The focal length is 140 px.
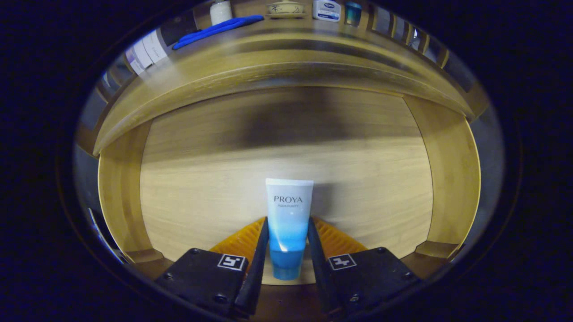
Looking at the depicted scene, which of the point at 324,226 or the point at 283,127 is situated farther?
the point at 283,127

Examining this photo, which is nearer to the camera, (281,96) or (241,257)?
(241,257)

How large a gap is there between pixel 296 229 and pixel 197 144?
16.9 centimetres

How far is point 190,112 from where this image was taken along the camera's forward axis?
0.588 feet

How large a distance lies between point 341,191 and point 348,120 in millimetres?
103

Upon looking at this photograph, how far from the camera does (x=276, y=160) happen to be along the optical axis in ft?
0.514

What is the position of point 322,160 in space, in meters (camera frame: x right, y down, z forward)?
(0.034, -0.003, 0.155)

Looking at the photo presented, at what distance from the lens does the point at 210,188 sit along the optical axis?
14.8 cm

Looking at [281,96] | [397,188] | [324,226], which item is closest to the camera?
[324,226]

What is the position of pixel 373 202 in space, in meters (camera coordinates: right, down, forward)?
(0.095, 0.052, 0.139)

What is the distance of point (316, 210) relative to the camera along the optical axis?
0.457ft

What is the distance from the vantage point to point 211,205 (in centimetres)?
14.2

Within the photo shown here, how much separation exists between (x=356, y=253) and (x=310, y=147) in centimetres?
12.9

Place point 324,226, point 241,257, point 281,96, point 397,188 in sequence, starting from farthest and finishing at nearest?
point 281,96 > point 397,188 > point 324,226 > point 241,257

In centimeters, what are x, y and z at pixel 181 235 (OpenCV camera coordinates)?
(-14.8, 11.3, 12.6)

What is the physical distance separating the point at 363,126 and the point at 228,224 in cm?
21.3

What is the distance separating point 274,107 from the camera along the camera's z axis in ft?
0.574

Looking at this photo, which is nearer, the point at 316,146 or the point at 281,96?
the point at 316,146

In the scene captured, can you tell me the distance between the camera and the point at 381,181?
0.145 metres

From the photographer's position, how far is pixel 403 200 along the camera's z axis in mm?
137

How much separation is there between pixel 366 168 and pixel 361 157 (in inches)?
0.62

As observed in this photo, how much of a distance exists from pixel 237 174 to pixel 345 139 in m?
0.133

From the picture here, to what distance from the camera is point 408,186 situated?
141mm
